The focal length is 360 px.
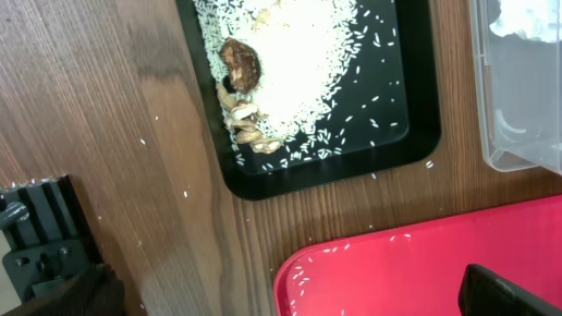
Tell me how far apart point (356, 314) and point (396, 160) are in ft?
0.59

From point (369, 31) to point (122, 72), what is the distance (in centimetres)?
22.0

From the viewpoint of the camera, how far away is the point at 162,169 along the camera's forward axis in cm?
33.1

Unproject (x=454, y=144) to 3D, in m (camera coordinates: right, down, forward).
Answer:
(0.175, -0.014, 0.349)

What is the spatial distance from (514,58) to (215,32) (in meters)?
0.28

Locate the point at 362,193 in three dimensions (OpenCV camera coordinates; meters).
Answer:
(0.082, 0.035, 0.352)

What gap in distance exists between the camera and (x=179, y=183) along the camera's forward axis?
1.100ft

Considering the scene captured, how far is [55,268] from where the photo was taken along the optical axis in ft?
1.03

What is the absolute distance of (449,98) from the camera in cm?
33.7

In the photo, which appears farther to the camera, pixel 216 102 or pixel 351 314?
pixel 351 314

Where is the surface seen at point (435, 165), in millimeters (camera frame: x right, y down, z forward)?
(156, 7, 352)

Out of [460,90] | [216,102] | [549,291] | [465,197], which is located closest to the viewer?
[216,102]

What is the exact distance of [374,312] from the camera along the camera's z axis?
0.39 meters

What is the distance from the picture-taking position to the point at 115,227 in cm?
34.0

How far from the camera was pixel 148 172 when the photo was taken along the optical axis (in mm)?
330

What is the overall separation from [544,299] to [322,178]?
0.32m

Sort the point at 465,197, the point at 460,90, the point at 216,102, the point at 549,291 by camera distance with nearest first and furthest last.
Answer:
the point at 216,102 < the point at 460,90 < the point at 465,197 < the point at 549,291

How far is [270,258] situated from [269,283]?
29 millimetres

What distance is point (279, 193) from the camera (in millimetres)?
322

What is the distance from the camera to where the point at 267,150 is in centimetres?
32.6

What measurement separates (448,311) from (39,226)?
427 mm

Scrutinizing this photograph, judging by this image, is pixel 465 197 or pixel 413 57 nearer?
pixel 413 57

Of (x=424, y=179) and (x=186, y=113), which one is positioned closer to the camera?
(x=186, y=113)
